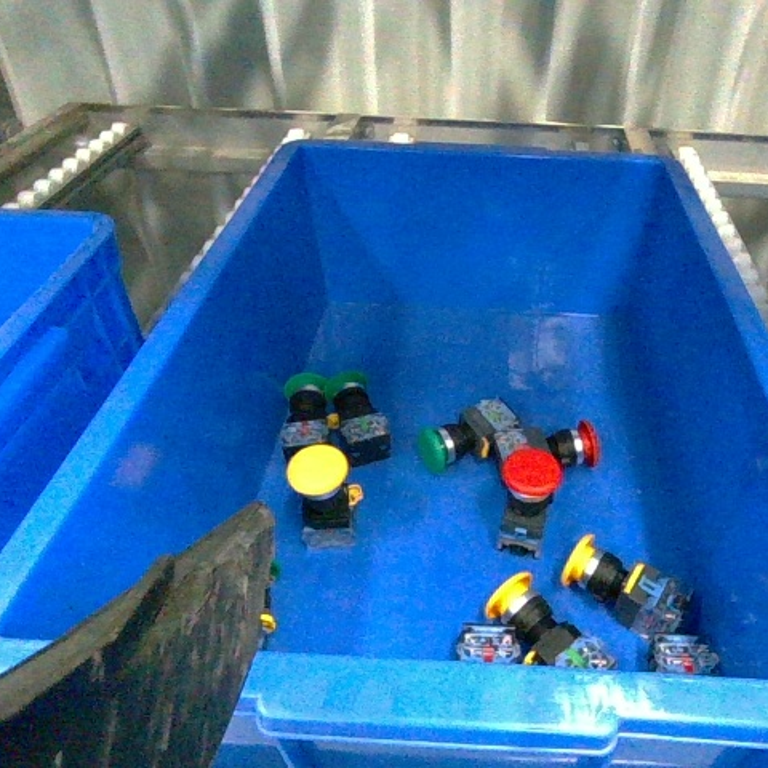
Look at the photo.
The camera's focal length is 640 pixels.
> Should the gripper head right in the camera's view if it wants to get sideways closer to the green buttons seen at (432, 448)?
no
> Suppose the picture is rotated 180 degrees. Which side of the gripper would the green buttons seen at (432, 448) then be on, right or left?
right
